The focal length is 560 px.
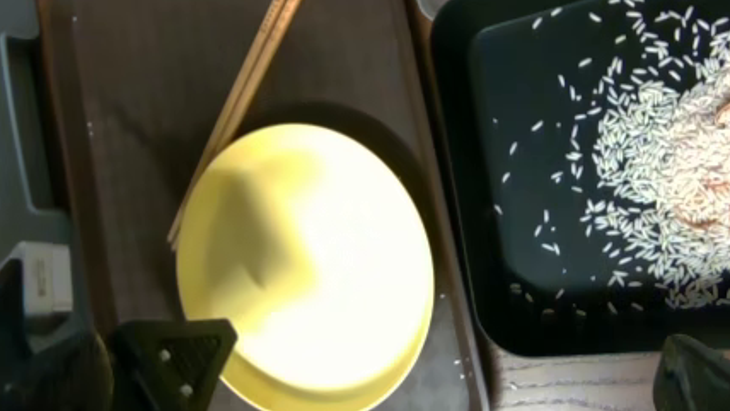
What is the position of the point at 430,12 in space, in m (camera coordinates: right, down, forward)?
(0.038, -0.112, 0.315)

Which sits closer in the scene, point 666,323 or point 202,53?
point 666,323

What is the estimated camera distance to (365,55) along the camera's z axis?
344 millimetres

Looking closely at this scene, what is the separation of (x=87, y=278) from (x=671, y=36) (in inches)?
17.16

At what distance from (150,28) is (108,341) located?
249mm

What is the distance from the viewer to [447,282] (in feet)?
1.074

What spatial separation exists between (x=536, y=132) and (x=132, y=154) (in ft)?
0.998

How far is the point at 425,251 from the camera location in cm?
32.4

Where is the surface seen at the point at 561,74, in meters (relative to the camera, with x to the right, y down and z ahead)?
(0.107, -0.072, 0.296)

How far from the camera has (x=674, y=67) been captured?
10.73 inches

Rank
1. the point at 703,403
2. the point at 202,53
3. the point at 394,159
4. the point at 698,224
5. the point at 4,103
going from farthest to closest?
1. the point at 4,103
2. the point at 202,53
3. the point at 394,159
4. the point at 698,224
5. the point at 703,403

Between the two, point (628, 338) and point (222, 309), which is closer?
point (628, 338)

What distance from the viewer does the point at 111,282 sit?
0.445 metres

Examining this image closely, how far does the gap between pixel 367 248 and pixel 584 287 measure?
0.417 ft

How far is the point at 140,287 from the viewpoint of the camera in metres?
0.432

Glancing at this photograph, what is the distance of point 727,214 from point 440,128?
6.03 inches

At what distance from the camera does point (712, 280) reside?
0.891 ft

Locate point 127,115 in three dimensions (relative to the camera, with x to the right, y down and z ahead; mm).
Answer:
(-186, -71, 433)

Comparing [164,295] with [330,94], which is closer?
[330,94]

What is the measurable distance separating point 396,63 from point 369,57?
19 millimetres

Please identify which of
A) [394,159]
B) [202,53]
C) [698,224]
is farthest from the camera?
[202,53]

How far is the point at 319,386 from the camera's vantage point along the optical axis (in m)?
0.366

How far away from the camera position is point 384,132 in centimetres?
34.2
